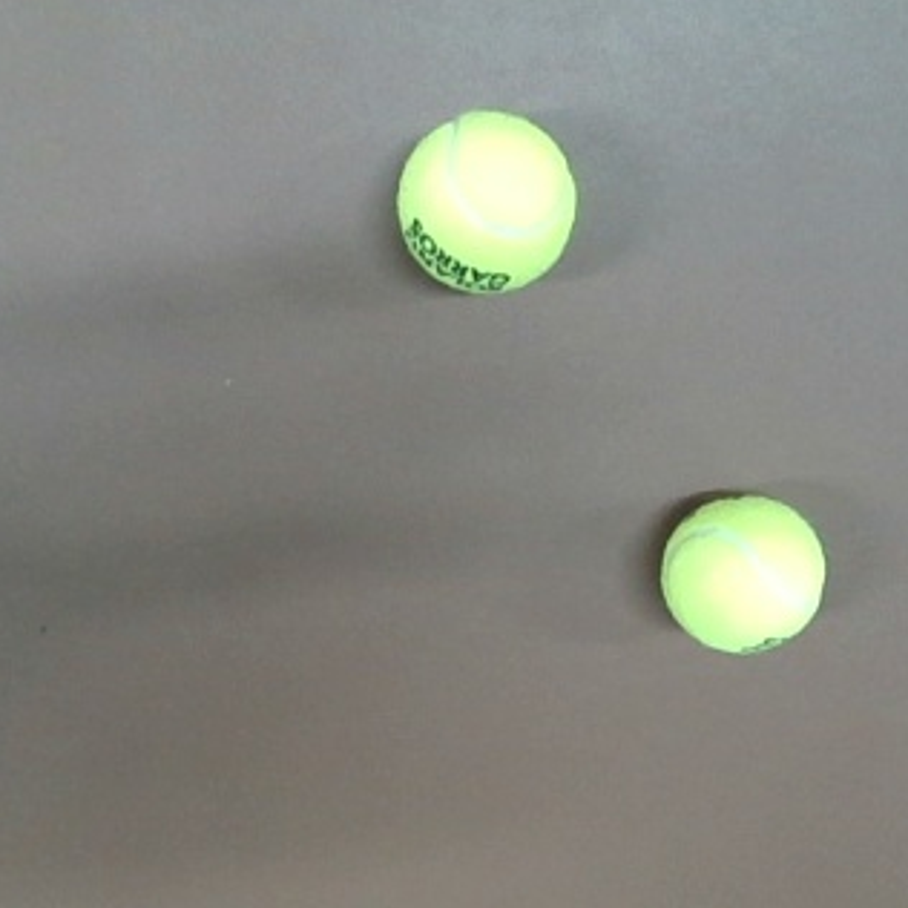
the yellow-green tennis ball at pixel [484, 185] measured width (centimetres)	6.6
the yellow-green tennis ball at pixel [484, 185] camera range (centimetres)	40.1
